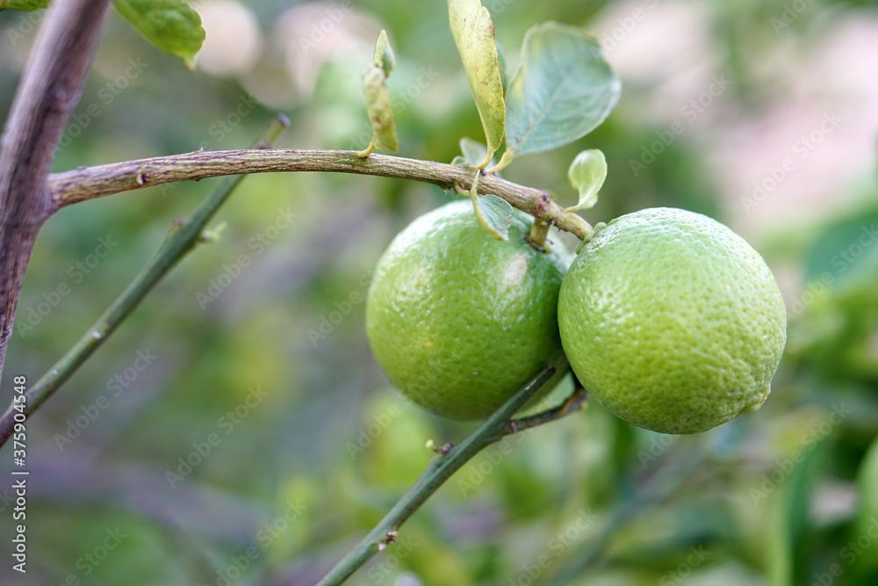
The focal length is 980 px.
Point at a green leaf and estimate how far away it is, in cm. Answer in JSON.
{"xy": [557, 90], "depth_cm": 28.2}
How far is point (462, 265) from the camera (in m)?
0.252
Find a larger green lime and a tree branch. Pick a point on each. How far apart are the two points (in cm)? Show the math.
Larger green lime: pixel (672, 321), depth ≈ 22.3 cm
Tree branch: pixel (299, 162), depth ≈ 21.0 cm
Offset in the image plane ≈ 9.0 cm
Depth offset = 22.3 - 21.0 = 1.3 cm
Straight-line distance = √(offset in the image plane² + depth offset²) = √(9.0² + 1.3²) = 9.1 cm
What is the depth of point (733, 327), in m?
0.224
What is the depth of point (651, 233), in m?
0.234
